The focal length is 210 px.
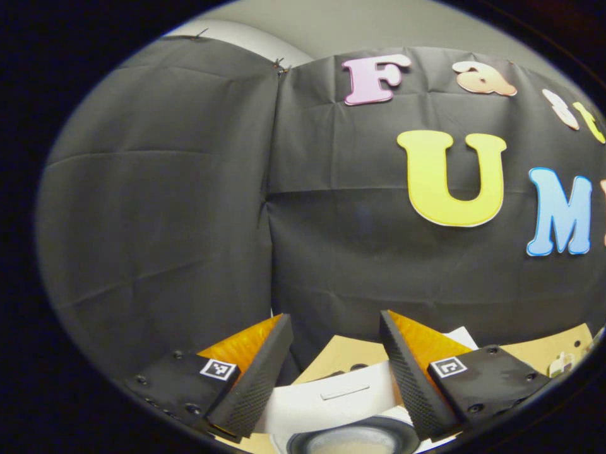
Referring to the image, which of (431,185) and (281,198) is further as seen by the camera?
(281,198)

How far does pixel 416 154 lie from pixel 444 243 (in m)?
0.30

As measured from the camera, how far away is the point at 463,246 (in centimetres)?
42.2

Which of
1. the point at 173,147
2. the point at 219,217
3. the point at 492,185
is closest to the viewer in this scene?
the point at 492,185

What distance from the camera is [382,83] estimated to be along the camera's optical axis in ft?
1.62

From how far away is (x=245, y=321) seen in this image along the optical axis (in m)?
0.66

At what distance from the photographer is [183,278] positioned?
501 mm

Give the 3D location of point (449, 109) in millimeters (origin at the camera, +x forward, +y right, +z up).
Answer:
(391, 428, 421)

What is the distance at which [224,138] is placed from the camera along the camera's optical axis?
1.933 feet

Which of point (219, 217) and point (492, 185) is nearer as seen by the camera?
point (492, 185)

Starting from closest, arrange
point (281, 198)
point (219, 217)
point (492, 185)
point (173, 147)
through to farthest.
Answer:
point (492, 185), point (173, 147), point (219, 217), point (281, 198)

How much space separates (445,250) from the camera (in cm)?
45.1

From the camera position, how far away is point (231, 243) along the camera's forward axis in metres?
0.64

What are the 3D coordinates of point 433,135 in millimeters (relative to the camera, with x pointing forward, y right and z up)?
(433, 363, 305)

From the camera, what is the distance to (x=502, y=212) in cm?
34.6

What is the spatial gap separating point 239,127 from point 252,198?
310 mm

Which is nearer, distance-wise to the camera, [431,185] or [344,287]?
[431,185]

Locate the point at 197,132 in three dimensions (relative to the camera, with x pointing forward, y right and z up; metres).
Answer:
(0.509, -0.343, 0.331)

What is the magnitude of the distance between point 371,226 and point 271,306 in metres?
0.58

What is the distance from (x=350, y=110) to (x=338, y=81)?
0.18 meters

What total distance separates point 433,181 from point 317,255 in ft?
1.47

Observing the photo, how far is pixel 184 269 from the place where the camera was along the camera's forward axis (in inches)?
19.89

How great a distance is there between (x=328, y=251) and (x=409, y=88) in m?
0.70
